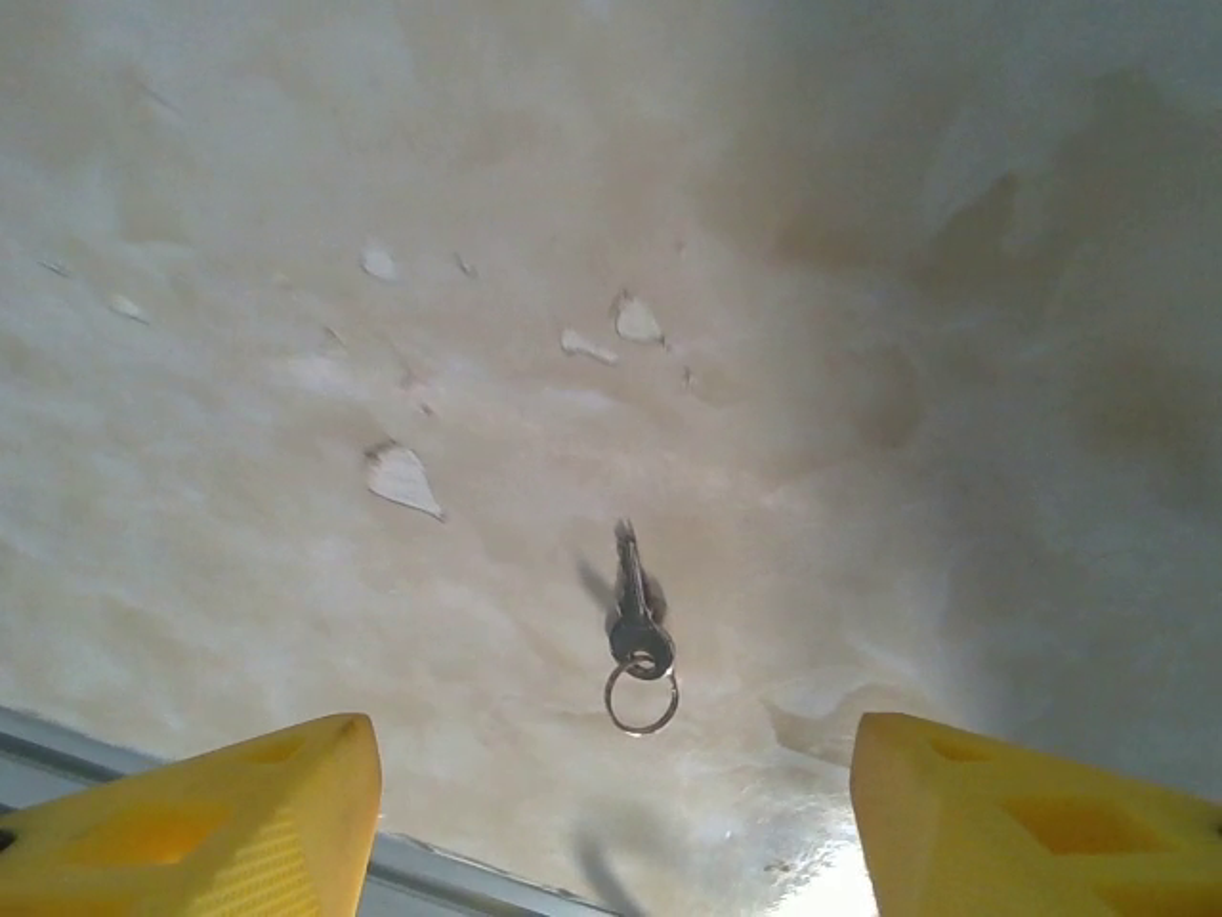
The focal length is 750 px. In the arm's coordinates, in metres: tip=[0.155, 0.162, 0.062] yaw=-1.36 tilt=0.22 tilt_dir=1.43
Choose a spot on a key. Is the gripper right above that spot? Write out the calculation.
Key: at (636, 608)
Going straight down, the gripper lands at: (673, 549)
Offset right in the image ≈ -0.006 m
Offset up in the image ≈ -0.013 m
Image right, in the arm's axes = (cos(yaw), sin(yaw)) = (cos(-1.36), sin(-1.36)) = (0.209, -0.978)
Image up, in the arm's axes = (-sin(yaw), cos(yaw)) = (0.978, 0.209)
Move = offset right × image right + offset up × image up = -0.006 × (0.209, -0.978) + (-0.013) × (0.978, 0.209) = (-0.014, 0.003) m
Target = tip + move = (0.155, 0.162) + (-0.014, 0.003) = (0.141, 0.165) m
Length of the move = √((-0.014)² + 0.003²) = 0.014 m
Lined up (within 0.02 m)? 0.014 < 0.02, so yes
